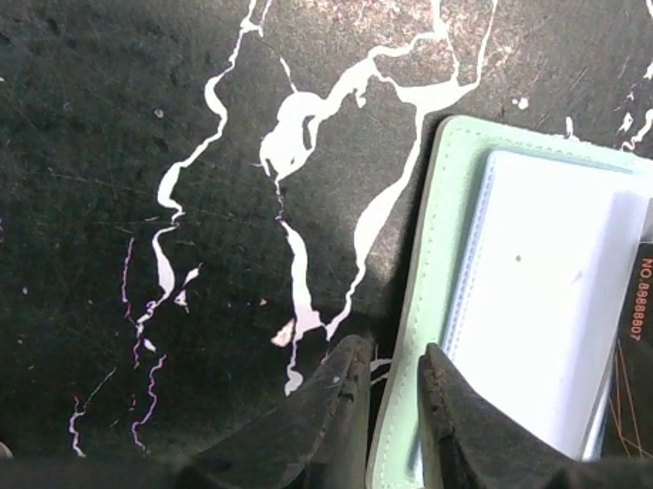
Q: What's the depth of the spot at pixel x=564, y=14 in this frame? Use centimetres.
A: Roughly 14.6 centimetres from the viewpoint.
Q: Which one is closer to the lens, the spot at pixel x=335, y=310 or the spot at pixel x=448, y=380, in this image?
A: the spot at pixel x=448, y=380
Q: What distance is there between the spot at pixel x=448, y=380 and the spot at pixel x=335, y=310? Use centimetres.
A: I get 5.1 centimetres.
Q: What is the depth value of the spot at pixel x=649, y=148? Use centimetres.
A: Its depth is about 16.1 centimetres.
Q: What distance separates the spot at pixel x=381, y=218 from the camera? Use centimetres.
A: That's 15.3 centimetres.
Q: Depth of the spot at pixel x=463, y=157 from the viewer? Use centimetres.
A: Roughly 15.0 centimetres.
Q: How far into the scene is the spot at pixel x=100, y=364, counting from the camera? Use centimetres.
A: Roughly 15.0 centimetres.
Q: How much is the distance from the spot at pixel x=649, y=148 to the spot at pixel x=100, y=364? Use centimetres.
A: Close to 15.2 centimetres.
